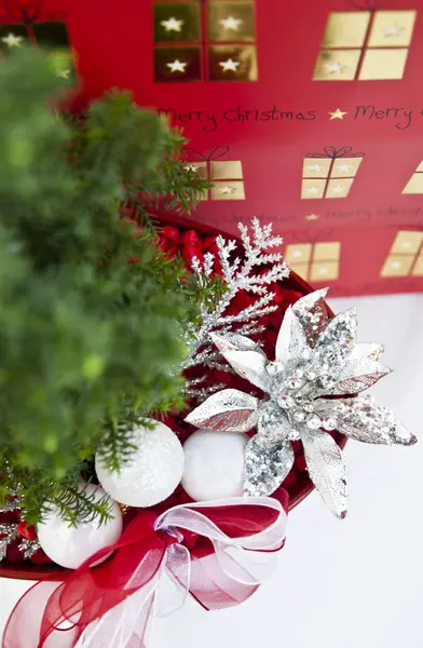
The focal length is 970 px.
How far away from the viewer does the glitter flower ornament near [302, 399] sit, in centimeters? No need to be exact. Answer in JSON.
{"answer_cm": 67}
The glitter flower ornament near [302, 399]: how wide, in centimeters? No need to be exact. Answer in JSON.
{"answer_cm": 15}
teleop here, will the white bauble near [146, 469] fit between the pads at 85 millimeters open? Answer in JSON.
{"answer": true}
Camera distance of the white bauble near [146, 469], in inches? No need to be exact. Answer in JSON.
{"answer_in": 23}
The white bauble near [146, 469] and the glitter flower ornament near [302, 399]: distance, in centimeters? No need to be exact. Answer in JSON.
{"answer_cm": 13}
